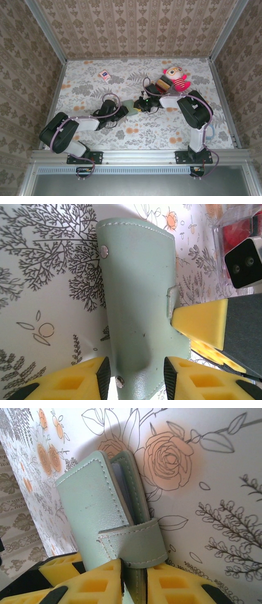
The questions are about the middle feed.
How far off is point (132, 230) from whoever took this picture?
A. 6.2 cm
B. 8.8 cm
B. 8.8 cm
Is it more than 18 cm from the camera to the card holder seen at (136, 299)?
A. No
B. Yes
A. No
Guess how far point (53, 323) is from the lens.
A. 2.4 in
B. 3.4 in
B. 3.4 in
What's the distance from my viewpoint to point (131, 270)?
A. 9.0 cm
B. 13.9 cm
A. 9.0 cm
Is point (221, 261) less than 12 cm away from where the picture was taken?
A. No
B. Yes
A. No
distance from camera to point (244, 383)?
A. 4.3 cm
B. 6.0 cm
B. 6.0 cm
